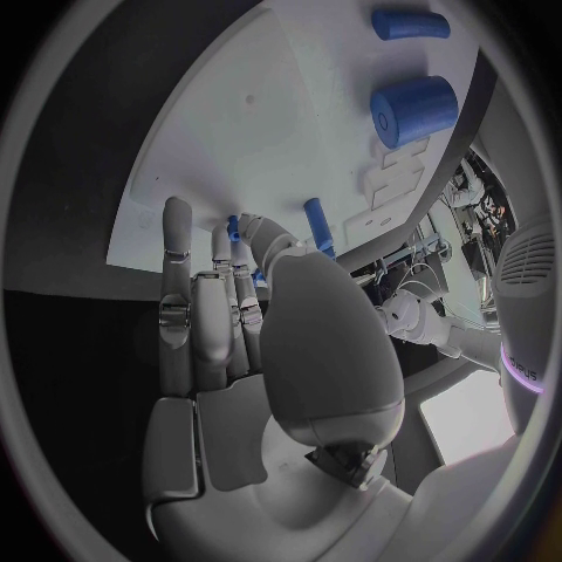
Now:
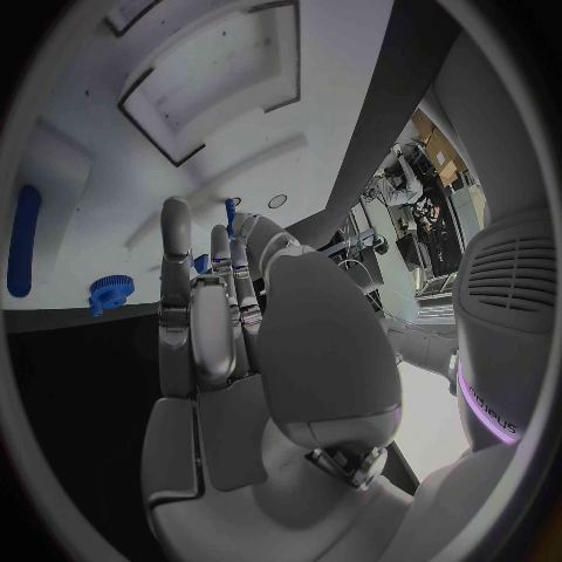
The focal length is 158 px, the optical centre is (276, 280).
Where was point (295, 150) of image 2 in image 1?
[402, 197]
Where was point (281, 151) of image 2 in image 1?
[396, 198]
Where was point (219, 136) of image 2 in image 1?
[386, 199]
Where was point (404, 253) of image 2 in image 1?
[470, 260]
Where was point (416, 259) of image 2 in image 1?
[481, 266]
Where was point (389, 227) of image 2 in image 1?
[453, 231]
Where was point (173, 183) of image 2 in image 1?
[351, 210]
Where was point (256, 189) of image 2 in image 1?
[381, 215]
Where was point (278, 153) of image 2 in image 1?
[395, 199]
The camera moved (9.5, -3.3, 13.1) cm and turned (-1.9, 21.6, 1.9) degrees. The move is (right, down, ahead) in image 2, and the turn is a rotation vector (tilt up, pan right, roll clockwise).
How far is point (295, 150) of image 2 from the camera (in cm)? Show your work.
Match in image 1: (402, 197)
Lens distortion: too large to triangulate
Depth ≈ 10.6 cm
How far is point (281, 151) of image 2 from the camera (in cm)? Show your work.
Match in image 1: (396, 198)
Lens distortion: too large to triangulate
Depth ≈ 10.5 cm
